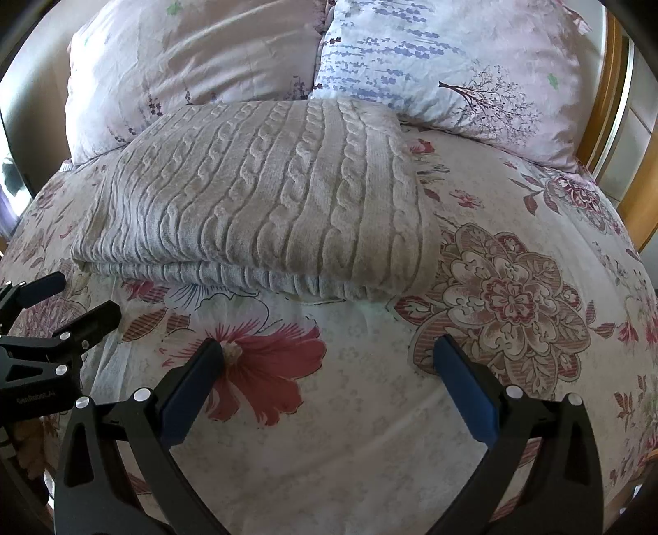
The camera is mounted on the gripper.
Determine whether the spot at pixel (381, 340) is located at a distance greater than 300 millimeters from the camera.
No

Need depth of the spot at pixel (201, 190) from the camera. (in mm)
~119 millimeters

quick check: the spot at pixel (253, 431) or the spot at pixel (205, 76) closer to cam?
The spot at pixel (253, 431)

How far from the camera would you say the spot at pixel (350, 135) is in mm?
~149 millimeters

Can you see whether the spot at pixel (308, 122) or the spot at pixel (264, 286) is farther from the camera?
The spot at pixel (308, 122)

